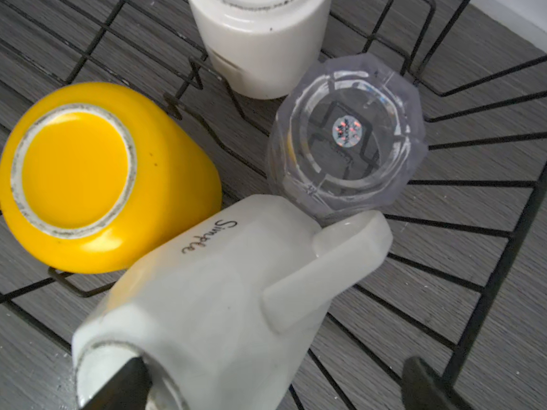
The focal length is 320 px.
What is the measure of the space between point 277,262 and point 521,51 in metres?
0.291

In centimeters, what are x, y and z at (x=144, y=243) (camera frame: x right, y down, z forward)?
(-5.2, 1.4, 13.1)

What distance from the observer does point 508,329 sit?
0.243m

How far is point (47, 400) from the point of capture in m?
0.242

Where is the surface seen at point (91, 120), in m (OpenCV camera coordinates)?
(-0.071, -0.031, 0.126)

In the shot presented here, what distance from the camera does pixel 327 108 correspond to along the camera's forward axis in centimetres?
13.5

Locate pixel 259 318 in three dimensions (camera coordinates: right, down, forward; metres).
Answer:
(-0.004, 0.034, 0.106)

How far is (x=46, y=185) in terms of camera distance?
0.125 metres

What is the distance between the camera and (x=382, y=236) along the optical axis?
0.119m

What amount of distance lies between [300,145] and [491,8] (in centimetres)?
27.0

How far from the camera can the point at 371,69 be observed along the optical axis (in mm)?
134

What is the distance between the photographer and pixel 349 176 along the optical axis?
13.6 centimetres

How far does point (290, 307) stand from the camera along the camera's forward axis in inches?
4.29

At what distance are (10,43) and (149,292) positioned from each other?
0.279 m

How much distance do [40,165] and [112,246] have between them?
1.59 inches

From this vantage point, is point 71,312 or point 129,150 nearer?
point 129,150

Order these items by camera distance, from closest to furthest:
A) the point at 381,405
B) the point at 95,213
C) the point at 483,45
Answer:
the point at 95,213 → the point at 381,405 → the point at 483,45

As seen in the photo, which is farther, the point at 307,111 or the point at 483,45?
the point at 483,45

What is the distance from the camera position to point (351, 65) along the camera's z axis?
0.134 m

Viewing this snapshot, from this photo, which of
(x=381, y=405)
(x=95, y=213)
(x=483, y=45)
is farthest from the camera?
(x=483, y=45)

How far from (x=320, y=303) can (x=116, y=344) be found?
63 mm

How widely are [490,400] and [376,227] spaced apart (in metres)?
0.212

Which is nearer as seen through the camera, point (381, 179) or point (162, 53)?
point (381, 179)
